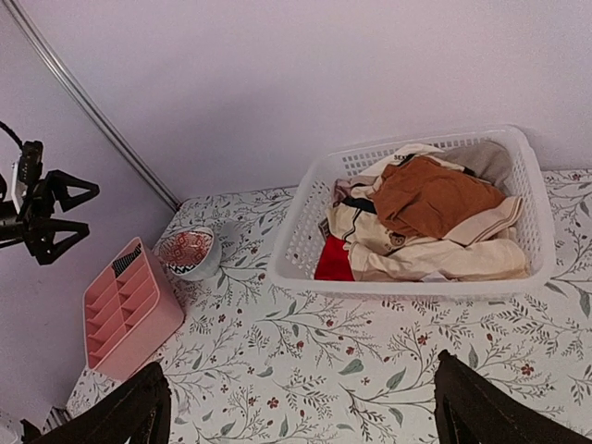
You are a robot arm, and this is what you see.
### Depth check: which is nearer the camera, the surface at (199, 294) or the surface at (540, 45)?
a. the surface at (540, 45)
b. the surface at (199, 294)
a

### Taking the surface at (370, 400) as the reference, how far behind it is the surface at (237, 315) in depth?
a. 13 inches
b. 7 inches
b

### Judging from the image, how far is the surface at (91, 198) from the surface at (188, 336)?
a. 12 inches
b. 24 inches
a

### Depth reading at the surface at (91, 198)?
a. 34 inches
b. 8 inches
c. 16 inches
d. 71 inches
c

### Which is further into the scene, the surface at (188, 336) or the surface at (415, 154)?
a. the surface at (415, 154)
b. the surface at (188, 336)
b

